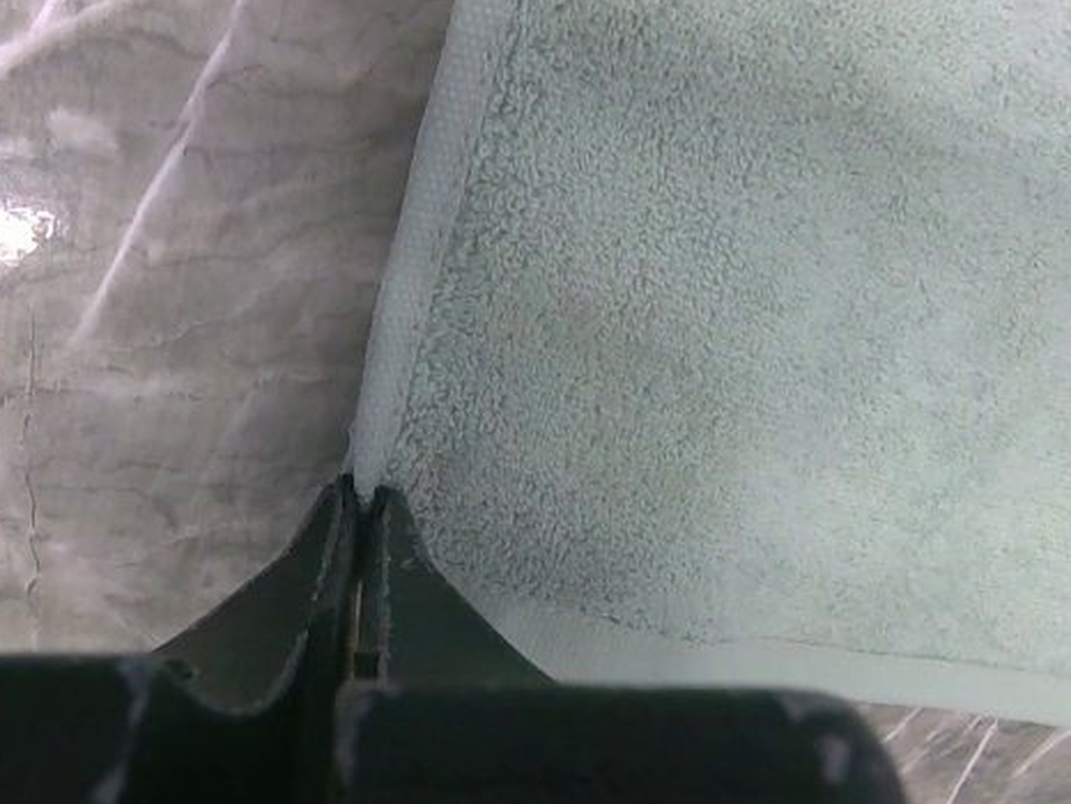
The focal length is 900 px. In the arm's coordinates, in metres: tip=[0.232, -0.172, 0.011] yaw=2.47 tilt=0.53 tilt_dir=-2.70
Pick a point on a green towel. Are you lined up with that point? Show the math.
Green towel: at (754, 384)
Going straight down, the gripper lands at: (366, 497)
Offset right in the picture ≈ 0.068 m
Offset up in the picture ≈ 0.017 m
Picture right, in the arm's axes = (cos(yaw), sin(yaw)) = (cos(2.47), sin(2.47)) = (-0.783, 0.622)
Picture up, in the arm's axes = (-sin(yaw), cos(yaw)) = (-0.622, -0.783)
Move = offset right * picture right + offset up * picture up = 0.068 * (-0.783, 0.622) + 0.017 * (-0.622, -0.783) = (-0.064, 0.029) m
Target = tip + move = (0.232, -0.172) + (-0.064, 0.029) = (0.168, -0.143) m
Distance to move = sqrt((-0.064)^2 + 0.029^2) = 0.070 m
Lined up (within 0.02 m)? 0.070 >= 0.02, so no
